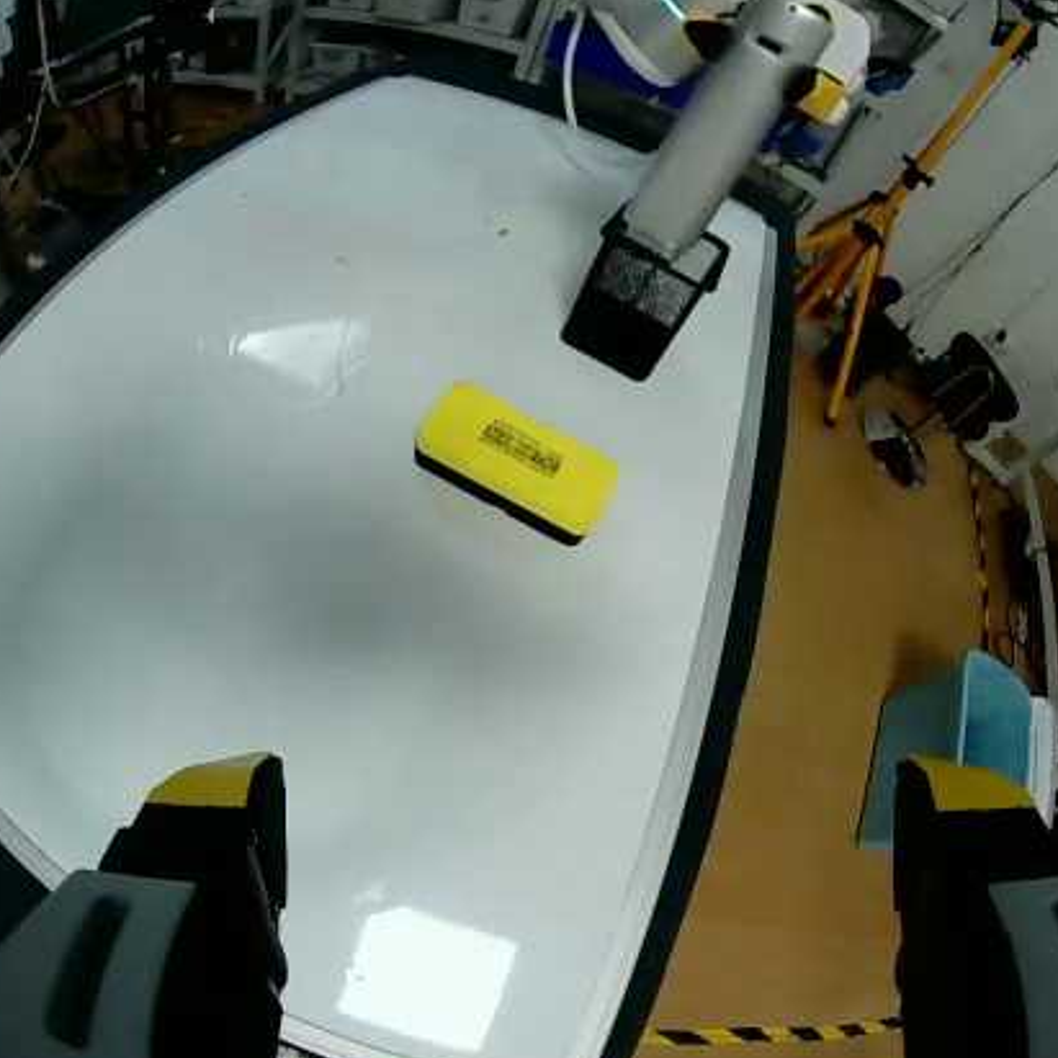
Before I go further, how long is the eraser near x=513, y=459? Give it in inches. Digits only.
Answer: 4.5
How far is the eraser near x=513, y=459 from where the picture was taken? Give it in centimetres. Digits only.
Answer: 29.2
